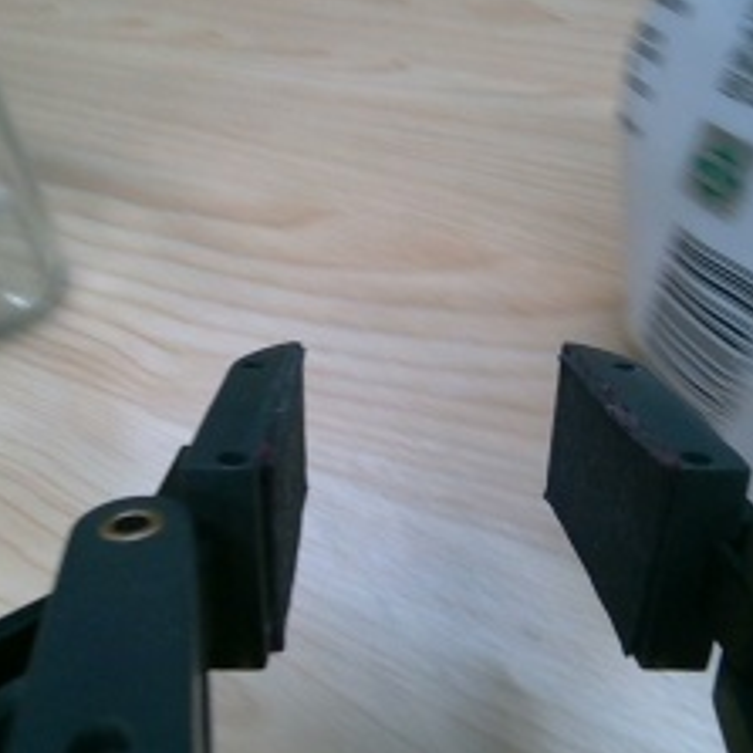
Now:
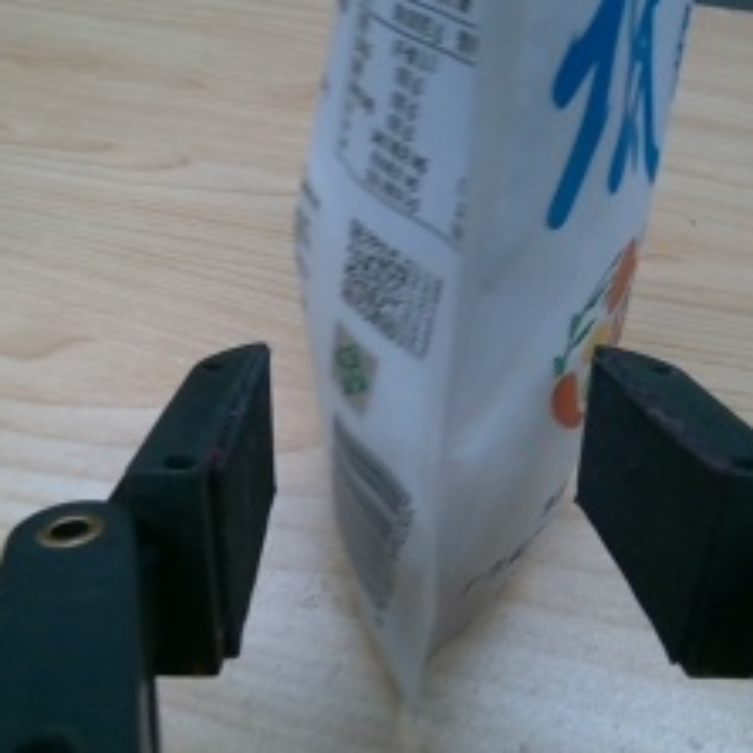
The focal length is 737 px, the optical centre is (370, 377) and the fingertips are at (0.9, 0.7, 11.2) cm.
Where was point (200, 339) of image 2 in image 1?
[445, 215]
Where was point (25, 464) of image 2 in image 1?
[294, 314]
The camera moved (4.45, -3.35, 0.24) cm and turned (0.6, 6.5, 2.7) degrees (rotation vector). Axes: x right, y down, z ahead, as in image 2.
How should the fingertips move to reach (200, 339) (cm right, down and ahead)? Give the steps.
Same point in image 1: (445, 215)
Lens distortion: small
With the camera's turn undone = (445, 215) rotated by (-0.6, -6.5, -2.7) degrees = (354, 222)
Parallax in x = 354 − 200 = 154 px
Pixels from centre = 354 − 370 = -16 px
Depth = (focal length × move right − pixels from centre × move ahead) / parallax = (737 × 4.45 − (-16) × 0.24) / 154 = (3279.65 − (-3.84)) / 154 = 3283.49 / 154 = 21.3 cm
Right of the camera = (x − centre x) × depth / focal length = (200 − 370) × 21.3 / 737 = -4.9 cm
Down from the camera = (y − centre y) × depth / focal length = (339 − 377) × 21.3 / 737 = -1.1 cm
Offset = (right, down, depth) − fingertips = (-4.9, -1.1, 21.3) − (0.9, 0.7, 11.2) = (-5.8, -1.8, 10.1) cm
Is that point where the fingertips would close? no
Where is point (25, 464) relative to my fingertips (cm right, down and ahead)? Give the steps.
Same point in image 1: (294, 314)
Lens distortion: small
With the camera's turn undone = (294, 314) rotated by (-0.6, -6.5, -2.7) degrees = (205, 326)
Parallax in x = 205 − 25 = 180 px
Pixels from centre = 205 − 370 = -165 px
Depth = (focal length × move right − pixels from centre × move ahead) / parallax = (737 × 4.45 − (-165) × 0.24) / 180 = (3279.65 − (-39.6)) / 180 = 3319.25 / 180 = 18.4 cm
Right of the camera = (x − centre x) × depth / focal length = (25 − 370) × 18.4 / 737 = -8.6 cm
Down from the camera = (y − centre y) × depth / focal length = (464 − 377) × 18.4 / 737 = 2.2 cm
Offset = (right, down, depth) − fingertips = (-8.6, 2.2, 18.4) − (0.9, 0.7, 11.2) = (-9.5, 1.5, 7.2) cm
Is that point where the fingertips would close? no
